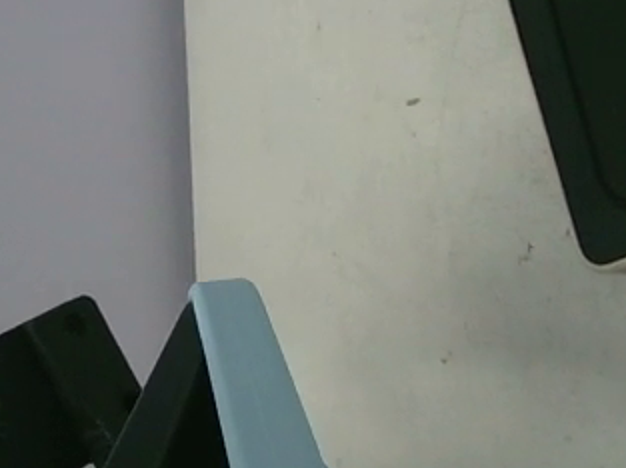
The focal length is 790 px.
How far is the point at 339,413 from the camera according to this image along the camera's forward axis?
1.765 feet

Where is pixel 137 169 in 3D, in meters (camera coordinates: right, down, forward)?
(-0.166, -0.061, 0.740)

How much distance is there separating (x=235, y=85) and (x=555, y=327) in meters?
0.369

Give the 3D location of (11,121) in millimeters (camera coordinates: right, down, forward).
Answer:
(-268, -100, 689)

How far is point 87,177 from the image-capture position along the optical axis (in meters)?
0.720

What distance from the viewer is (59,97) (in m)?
0.705

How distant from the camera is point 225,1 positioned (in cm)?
60.9

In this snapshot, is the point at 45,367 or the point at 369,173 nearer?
the point at 45,367

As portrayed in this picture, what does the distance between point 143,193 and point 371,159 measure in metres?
0.360

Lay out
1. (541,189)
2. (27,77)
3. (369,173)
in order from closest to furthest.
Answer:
(541,189), (369,173), (27,77)

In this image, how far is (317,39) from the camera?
0.475 m

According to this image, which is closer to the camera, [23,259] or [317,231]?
[317,231]

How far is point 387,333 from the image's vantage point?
45.6 centimetres

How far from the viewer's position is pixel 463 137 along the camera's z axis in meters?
0.357

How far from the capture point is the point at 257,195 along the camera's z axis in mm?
614

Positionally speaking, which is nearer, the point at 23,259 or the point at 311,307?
the point at 311,307

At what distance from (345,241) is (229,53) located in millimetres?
217

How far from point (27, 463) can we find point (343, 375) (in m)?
0.313

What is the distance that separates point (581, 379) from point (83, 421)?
7.53 inches

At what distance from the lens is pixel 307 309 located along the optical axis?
1.829 ft

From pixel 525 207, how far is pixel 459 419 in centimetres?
12.9

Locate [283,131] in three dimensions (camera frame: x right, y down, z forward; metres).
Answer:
(-0.021, -0.072, 0.547)

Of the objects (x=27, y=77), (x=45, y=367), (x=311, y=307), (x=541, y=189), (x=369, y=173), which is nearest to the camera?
(x=45, y=367)
